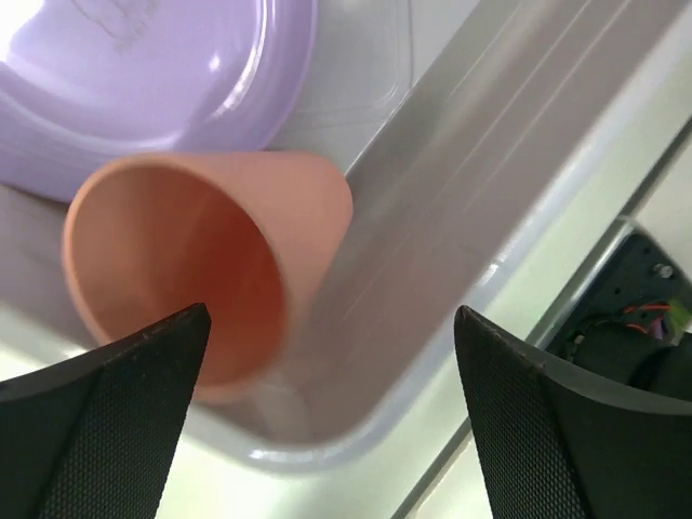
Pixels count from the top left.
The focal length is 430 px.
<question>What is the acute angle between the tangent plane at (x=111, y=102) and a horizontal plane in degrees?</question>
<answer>17</answer>
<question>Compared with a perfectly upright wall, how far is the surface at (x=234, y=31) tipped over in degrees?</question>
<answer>69</answer>
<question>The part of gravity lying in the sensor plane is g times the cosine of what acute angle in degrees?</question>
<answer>70</answer>
